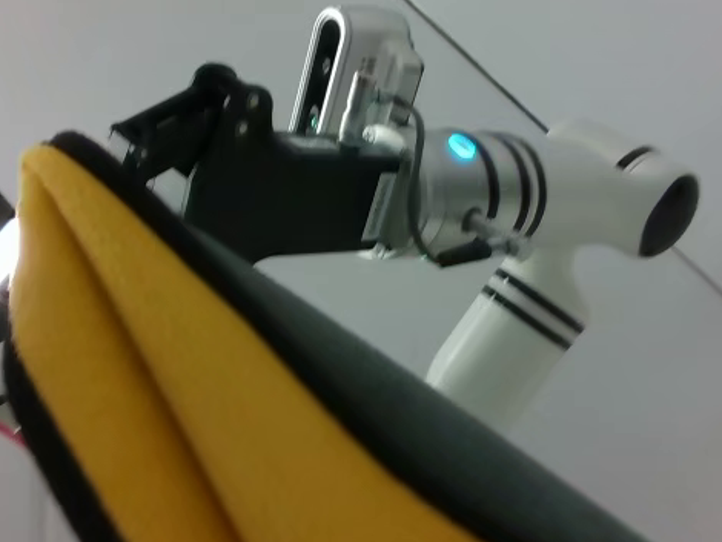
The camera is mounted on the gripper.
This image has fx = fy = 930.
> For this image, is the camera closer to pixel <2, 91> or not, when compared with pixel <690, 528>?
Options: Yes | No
No
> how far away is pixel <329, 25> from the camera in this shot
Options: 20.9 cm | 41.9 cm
41.9 cm
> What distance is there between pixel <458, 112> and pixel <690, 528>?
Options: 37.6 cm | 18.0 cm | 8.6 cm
37.6 cm
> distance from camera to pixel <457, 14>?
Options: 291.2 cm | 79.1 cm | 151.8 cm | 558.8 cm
79.1 cm
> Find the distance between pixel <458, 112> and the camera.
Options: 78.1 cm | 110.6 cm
78.1 cm
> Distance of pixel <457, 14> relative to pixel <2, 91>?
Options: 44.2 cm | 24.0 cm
44.2 cm
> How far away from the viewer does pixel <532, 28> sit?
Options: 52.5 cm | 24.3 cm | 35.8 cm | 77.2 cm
77.2 cm
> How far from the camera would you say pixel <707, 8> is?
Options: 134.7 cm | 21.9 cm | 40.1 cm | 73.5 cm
73.5 cm
